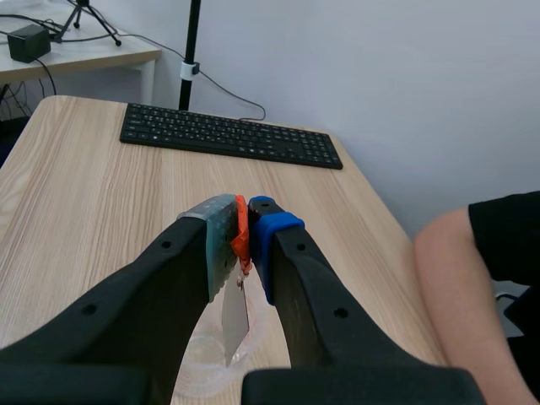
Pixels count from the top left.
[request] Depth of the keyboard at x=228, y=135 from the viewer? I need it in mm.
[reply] Roughly 627 millimetres.
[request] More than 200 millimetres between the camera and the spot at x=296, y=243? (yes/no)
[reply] No.
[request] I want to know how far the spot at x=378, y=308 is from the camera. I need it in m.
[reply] 0.421 metres or so.
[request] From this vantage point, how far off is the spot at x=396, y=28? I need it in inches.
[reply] It's about 25.2 inches away.
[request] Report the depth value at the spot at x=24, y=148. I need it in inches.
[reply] It's 18.4 inches away.
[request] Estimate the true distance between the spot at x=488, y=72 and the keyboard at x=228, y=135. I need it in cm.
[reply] Roughly 50.0 centimetres.
